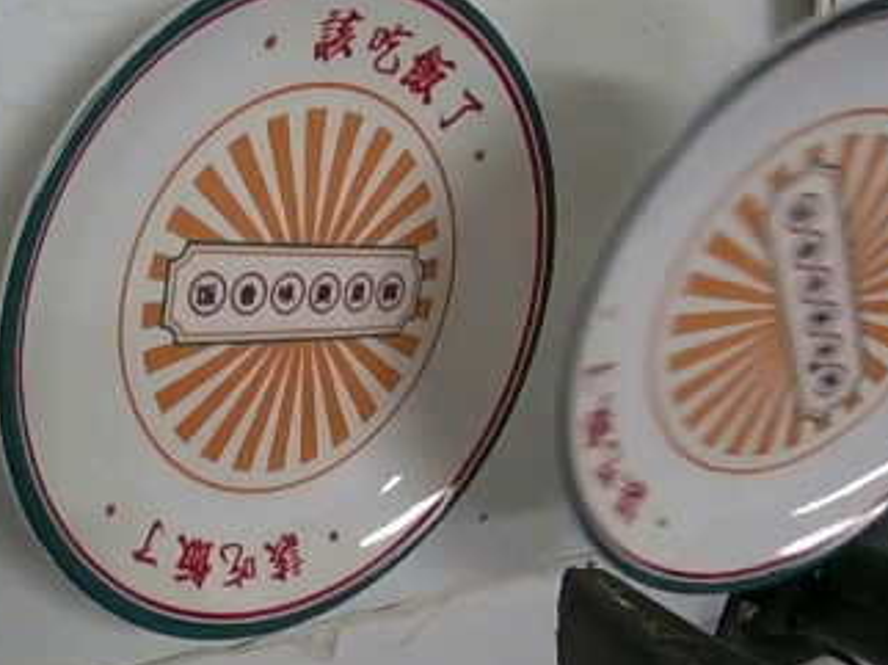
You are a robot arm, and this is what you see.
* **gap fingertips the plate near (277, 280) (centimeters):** 15.1
